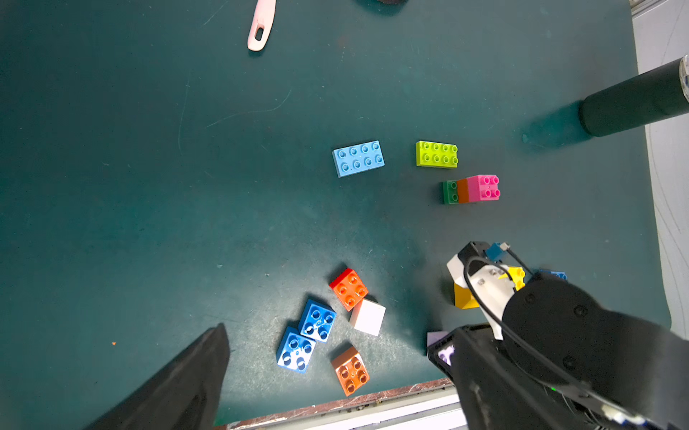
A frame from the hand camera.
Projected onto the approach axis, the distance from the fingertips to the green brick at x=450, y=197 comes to 242 mm.
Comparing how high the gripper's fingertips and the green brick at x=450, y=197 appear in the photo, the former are lower.
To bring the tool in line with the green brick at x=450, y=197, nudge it right.
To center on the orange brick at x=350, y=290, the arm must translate right.
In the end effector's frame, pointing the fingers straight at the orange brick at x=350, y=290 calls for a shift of 11 mm right and 113 mm down.
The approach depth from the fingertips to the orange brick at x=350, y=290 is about 143 mm.
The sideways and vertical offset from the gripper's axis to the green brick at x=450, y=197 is 153 mm right and 50 mm down.
